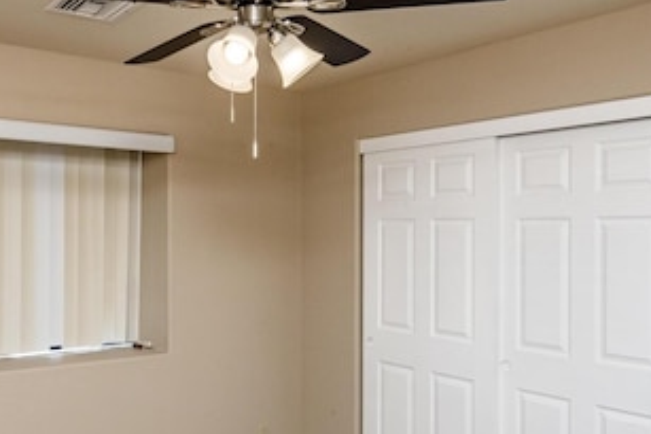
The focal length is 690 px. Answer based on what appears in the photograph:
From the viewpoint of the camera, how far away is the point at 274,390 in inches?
161

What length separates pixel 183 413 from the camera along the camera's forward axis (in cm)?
363

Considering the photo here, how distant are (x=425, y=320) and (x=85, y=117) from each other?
198cm

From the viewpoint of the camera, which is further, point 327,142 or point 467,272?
point 327,142

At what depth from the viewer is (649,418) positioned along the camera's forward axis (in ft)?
9.48

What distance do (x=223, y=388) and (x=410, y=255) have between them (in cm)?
126

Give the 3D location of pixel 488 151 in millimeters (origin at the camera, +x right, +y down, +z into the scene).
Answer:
(721, -289, 3399)

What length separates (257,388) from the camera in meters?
3.99

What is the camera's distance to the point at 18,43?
3.04m

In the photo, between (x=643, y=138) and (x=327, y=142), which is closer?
(x=643, y=138)

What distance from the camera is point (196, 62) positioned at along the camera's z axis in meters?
3.43

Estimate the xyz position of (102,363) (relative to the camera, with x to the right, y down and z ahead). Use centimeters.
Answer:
(-112, 73, 331)

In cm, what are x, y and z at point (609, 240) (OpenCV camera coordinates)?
(111, 11, 304)

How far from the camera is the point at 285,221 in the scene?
4.18 m

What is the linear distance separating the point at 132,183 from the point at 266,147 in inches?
32.3

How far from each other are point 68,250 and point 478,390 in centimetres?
216

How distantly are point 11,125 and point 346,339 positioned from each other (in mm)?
2128

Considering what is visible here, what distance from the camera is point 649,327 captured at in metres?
2.92

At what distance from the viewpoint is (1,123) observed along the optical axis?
2.97 metres

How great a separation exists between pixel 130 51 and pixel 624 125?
2128mm

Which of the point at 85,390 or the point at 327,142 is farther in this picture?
the point at 327,142
